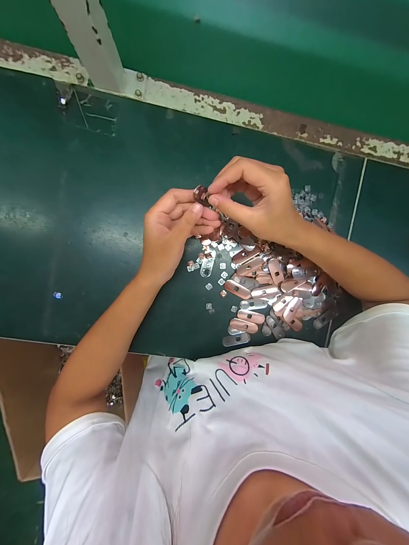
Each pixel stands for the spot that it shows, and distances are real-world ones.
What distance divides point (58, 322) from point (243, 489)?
1.061 feet

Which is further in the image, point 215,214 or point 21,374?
point 21,374

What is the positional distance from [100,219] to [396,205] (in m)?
0.529

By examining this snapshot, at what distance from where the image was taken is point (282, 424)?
0.659 feet

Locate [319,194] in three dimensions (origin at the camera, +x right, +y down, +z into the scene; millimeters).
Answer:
(199, -135, 335)

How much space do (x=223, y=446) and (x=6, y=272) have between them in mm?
391

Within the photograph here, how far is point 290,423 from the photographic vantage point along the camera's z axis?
0.199 meters

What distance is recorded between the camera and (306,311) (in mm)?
345

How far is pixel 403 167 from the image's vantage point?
0.347 meters

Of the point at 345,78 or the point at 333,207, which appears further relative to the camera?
the point at 345,78

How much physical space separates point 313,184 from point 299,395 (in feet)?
1.057

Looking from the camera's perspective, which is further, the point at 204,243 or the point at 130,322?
the point at 204,243

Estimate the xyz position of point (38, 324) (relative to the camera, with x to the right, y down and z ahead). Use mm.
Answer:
(-267, 84, 309)

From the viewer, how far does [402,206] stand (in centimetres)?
36.3

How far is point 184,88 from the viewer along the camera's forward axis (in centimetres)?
30.6

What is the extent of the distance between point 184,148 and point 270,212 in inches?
7.59

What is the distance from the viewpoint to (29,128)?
0.291m

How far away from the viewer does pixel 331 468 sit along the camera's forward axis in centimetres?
16.1

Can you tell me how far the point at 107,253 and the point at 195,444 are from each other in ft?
0.920

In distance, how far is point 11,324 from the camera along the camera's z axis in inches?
12.23

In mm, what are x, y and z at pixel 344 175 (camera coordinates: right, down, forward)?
(246, -170, 337)

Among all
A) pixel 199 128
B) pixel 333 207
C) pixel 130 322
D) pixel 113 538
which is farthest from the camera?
pixel 333 207

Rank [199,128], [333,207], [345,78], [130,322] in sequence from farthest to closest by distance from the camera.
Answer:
[345,78], [333,207], [199,128], [130,322]
